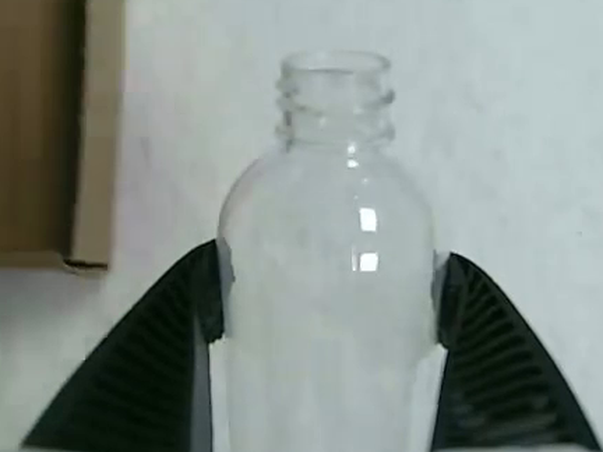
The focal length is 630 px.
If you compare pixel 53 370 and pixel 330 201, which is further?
pixel 53 370

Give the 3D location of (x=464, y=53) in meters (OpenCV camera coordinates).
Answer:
(0.072, -0.076, 0.271)

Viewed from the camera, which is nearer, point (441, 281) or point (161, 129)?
point (441, 281)

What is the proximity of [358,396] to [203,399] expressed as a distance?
4.1 centimetres

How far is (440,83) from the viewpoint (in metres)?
0.27

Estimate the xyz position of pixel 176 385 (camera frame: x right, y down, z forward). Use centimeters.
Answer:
(-1.9, 2.4, 9.8)

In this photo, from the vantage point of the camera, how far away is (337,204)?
12.4cm

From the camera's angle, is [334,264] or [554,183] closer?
[334,264]

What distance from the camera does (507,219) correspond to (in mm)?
264

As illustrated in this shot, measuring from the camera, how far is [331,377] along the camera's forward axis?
13.0 cm

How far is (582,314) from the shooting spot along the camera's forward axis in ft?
0.85

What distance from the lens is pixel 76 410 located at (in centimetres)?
9.1

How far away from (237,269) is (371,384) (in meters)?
0.04

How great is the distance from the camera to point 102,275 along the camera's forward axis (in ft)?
0.85

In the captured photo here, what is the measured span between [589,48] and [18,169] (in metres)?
0.25

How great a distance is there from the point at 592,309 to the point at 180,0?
21.8cm

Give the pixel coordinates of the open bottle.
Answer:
[328, 176]

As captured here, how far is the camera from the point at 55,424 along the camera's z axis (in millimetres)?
88
